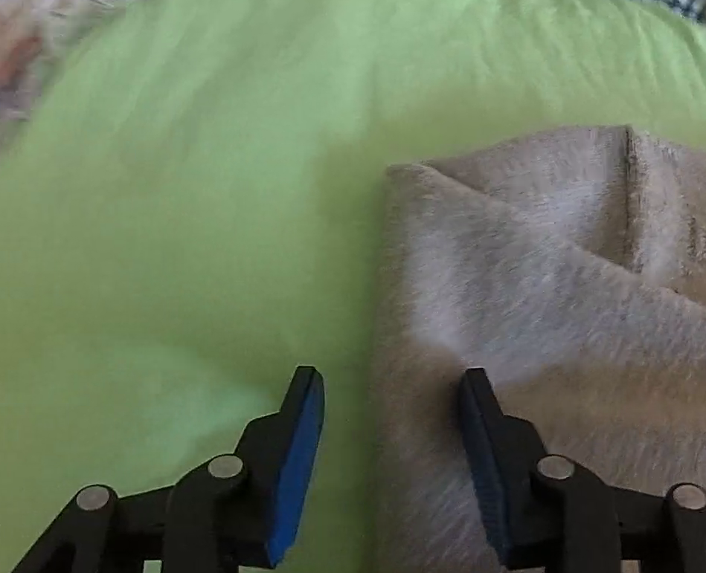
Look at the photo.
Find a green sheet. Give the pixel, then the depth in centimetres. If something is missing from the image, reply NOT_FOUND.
(161, 226), 15.3 centimeters
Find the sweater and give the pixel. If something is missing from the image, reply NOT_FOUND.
(659, 380)
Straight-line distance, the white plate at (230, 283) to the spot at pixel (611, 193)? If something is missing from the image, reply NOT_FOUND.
NOT_FOUND
